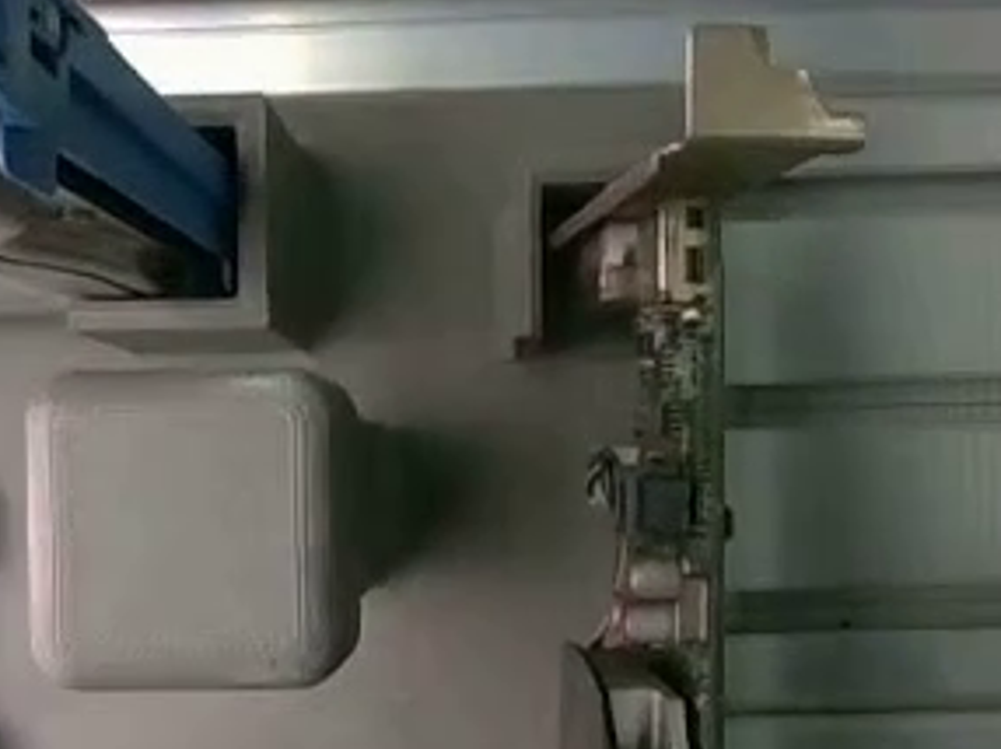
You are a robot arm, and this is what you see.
Assuming the grey block at x=194, y=526 stays put, should the silver bracket be carried down or up in the picture to reach it?
down

If the grey block at x=194, y=526 stays put, which way does the silver bracket go to reach it, right or left?
left

Does the grey block at x=194, y=526 measure under 0.04 m across? Return a boolean.
true

